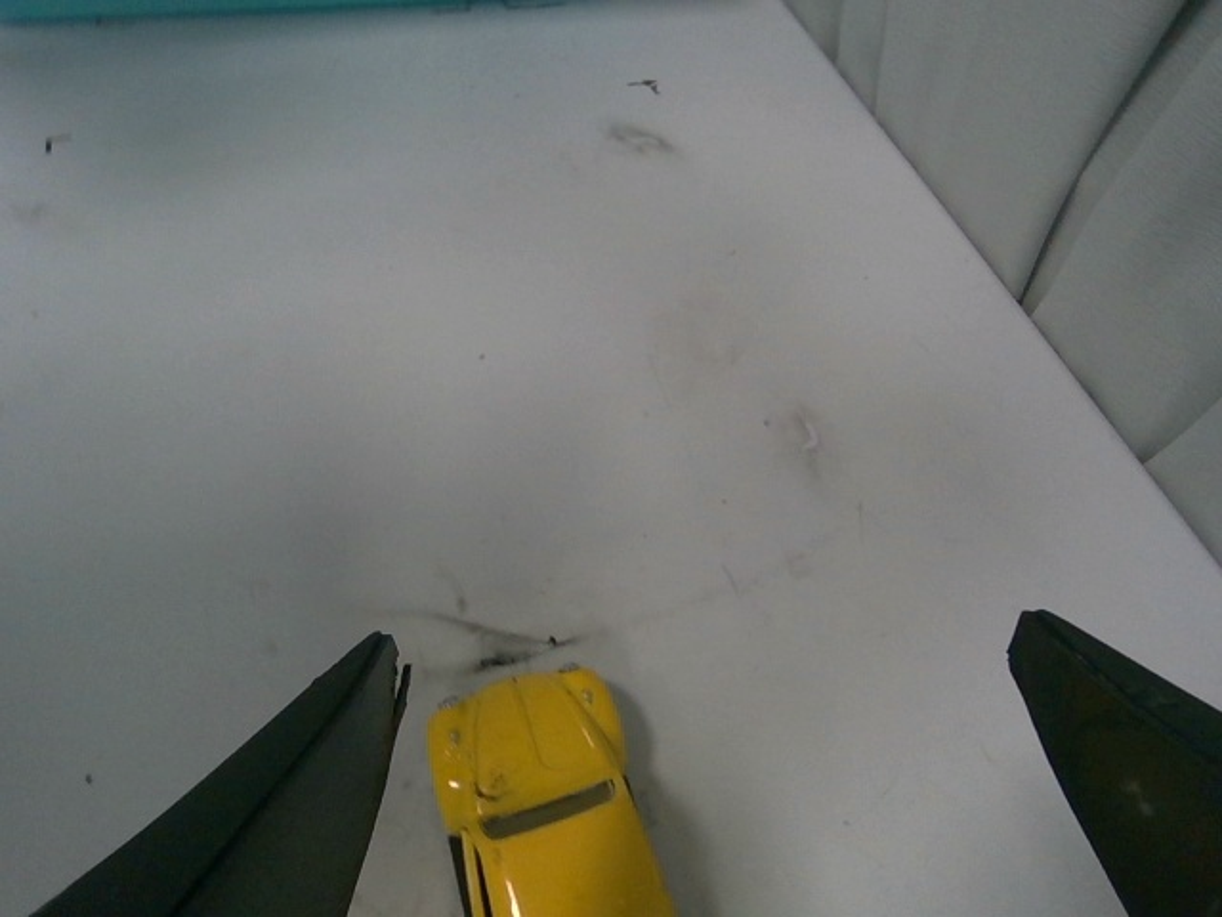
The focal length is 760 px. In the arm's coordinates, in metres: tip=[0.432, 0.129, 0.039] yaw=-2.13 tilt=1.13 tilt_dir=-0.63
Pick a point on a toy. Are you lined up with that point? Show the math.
Toy: at (539, 784)
Going straight down, the gripper lands at: (590, 776)
Error right in the image ≈ -0.011 m
Error up in the image ≈ -0.002 m
Image right, in the arm's axes = (cos(yaw), sin(yaw)) = (cos(-2.13), sin(-2.13)) = (-0.531, -0.848)
Image up, in the arm's axes = (-sin(yaw), cos(yaw)) = (0.848, -0.531)
Move = error right × image right + error up × image up = -0.011 × (-0.531, -0.848) + (-0.002) × (0.848, -0.531) = (0.004, 0.010) m
Goal = tip + move = (0.432, 0.129) + (0.004, 0.010) = (0.436, 0.139) m
Length of the move = √(0.004² + 0.010²) = 0.011 m
Lined up (within 0.02 m)? 0.011 < 0.02, so yes
